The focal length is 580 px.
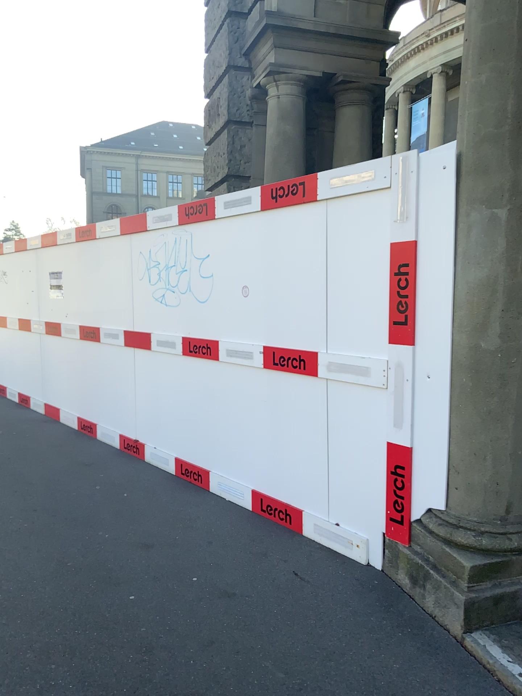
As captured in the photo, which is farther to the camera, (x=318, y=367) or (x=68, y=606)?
(x=318, y=367)

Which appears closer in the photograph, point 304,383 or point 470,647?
point 470,647

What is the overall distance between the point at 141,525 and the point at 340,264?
204 centimetres

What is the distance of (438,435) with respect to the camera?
2744mm

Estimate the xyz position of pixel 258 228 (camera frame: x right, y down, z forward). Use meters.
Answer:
(-0.01, -0.71, 3.66)

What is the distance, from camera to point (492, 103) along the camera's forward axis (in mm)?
2443

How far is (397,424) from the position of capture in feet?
9.49

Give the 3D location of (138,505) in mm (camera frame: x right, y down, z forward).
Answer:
(-829, 1130, 3949)

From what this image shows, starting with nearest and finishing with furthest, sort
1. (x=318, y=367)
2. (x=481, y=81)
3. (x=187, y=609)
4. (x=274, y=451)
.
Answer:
(x=481, y=81) → (x=187, y=609) → (x=318, y=367) → (x=274, y=451)

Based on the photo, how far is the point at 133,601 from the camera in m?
2.77

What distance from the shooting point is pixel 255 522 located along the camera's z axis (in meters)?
3.72

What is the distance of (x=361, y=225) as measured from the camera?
3.05m

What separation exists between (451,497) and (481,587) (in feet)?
1.33

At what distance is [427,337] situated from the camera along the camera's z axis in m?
2.72

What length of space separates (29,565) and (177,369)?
1.87 meters

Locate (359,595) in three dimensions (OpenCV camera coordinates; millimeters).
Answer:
(481, 1241, 2811)

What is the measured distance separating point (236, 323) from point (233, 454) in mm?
920

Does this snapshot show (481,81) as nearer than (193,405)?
Yes

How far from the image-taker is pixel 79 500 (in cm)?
403

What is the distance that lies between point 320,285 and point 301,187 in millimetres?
582

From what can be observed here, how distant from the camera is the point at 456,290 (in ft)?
8.57

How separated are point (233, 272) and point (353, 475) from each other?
5.15ft

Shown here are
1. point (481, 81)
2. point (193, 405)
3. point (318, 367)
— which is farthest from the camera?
point (193, 405)
